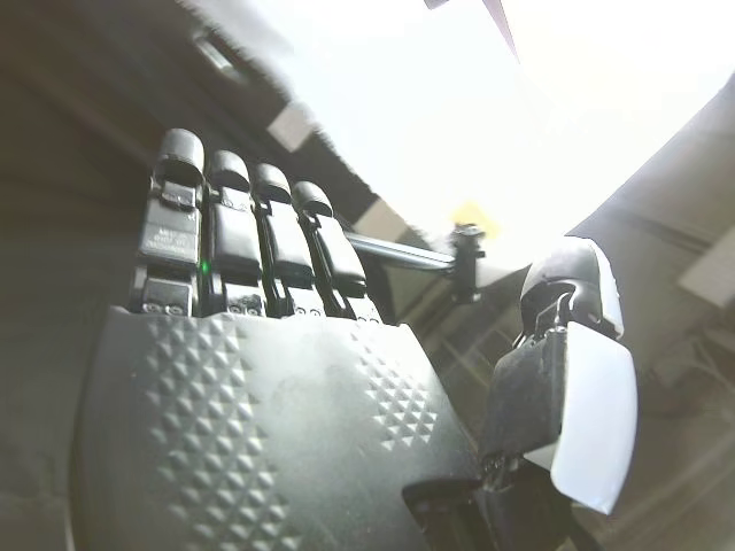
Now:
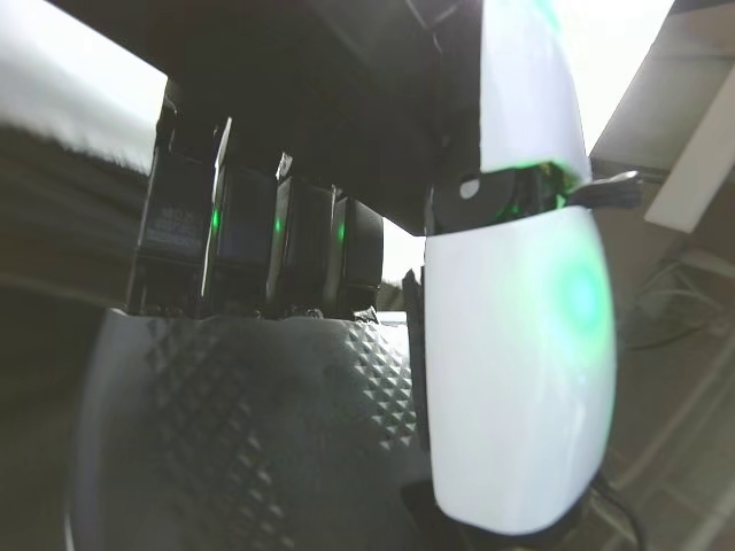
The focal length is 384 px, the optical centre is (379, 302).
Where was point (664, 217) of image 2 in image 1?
[698, 287]
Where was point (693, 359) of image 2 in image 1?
[696, 437]
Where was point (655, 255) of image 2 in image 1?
[681, 324]
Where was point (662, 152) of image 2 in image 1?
[711, 225]
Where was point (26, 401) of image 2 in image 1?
[77, 226]
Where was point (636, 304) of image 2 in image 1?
[651, 369]
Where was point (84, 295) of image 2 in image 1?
[146, 167]
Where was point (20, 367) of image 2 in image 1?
[79, 199]
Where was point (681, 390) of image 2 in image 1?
[677, 466]
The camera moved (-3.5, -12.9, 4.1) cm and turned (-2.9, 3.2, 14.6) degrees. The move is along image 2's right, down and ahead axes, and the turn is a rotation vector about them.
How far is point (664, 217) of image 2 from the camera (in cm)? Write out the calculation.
Match in image 1: (698, 287)
Lens distortion: too large to triangulate
Depth by eye ≈ 190.7 cm
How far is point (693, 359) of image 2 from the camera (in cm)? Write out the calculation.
Match in image 1: (696, 437)
Lens distortion: too large to triangulate
Depth by eye ≈ 196.9 cm
